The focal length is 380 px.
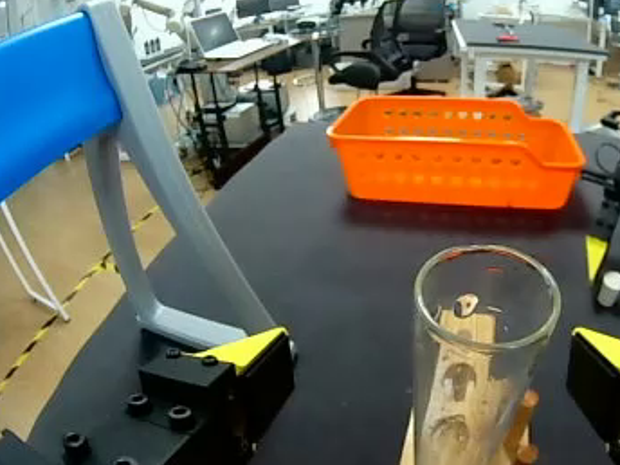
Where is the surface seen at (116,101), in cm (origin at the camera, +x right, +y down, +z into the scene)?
(-11.2, -6.5, 18.4)

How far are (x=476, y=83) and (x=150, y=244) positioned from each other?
1.812 m

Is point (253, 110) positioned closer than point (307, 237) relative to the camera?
No

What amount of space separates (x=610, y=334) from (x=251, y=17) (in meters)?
6.158

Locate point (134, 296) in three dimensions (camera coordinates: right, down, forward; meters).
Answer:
(-0.165, 0.060, 0.323)

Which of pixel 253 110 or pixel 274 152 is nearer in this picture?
pixel 274 152

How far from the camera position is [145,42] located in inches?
119.80

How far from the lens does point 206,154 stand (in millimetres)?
2349

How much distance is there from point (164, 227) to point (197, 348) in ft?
6.129

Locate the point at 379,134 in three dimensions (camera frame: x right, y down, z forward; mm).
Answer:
(98, -142, 535)

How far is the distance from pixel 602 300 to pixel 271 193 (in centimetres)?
41.3

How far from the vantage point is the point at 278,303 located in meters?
0.350

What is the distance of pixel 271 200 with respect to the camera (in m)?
0.501

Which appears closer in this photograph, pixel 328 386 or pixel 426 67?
pixel 328 386

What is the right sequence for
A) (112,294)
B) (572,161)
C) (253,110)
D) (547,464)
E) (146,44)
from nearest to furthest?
1. (547,464)
2. (572,161)
3. (112,294)
4. (253,110)
5. (146,44)

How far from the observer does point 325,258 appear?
38.9 centimetres

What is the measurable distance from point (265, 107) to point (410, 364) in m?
2.629

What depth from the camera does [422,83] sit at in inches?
131.83

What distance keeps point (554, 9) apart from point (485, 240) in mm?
5146

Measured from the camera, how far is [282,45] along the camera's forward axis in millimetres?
2022

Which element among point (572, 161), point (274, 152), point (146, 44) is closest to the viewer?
point (572, 161)

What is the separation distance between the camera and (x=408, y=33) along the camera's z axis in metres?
2.818

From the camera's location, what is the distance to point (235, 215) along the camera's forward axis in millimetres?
487
